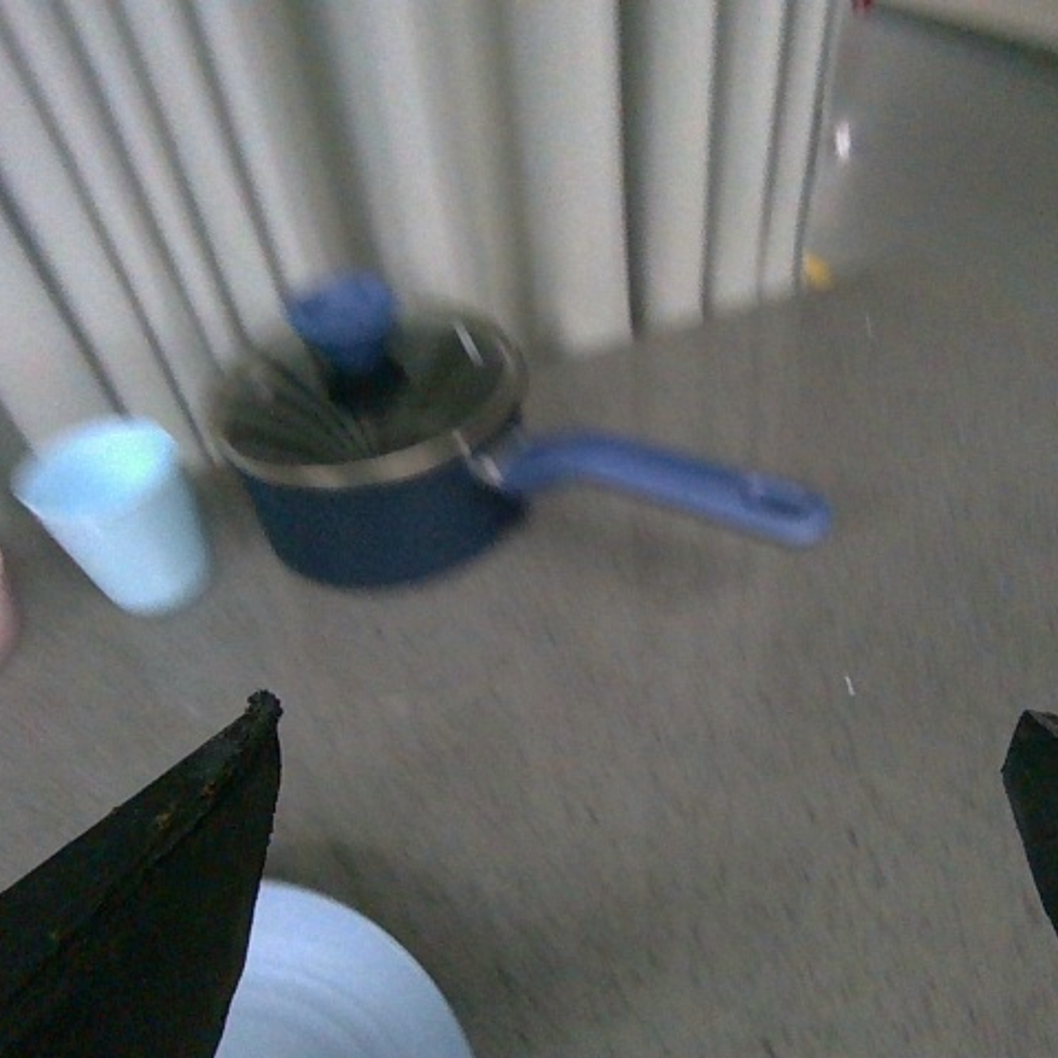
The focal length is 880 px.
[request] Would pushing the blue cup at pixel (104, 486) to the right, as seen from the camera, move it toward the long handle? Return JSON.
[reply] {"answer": "yes"}
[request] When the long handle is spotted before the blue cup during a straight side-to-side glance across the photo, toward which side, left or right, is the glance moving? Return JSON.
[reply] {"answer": "left"}
